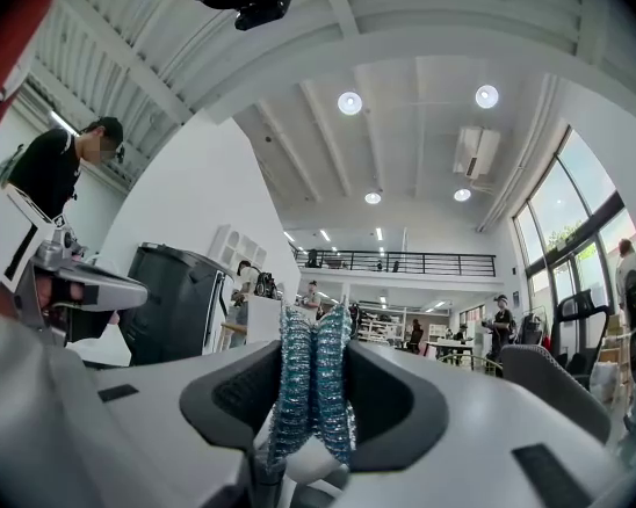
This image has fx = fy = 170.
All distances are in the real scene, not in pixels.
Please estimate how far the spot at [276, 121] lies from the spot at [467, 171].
I get 17.2 feet.
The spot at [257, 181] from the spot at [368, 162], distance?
They're about 12.1 feet apart.
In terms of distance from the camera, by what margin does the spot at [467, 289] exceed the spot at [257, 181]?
Looks like 3.1 feet.
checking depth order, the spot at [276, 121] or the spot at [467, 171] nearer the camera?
The spot at [467, 171], by the look of it.
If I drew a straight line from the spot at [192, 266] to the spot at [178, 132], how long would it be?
Roughly 3.8 feet.
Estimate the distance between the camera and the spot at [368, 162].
The spot at [368, 162] sits about 16.7 feet away.
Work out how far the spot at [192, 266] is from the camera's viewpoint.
3.1 feet or so.
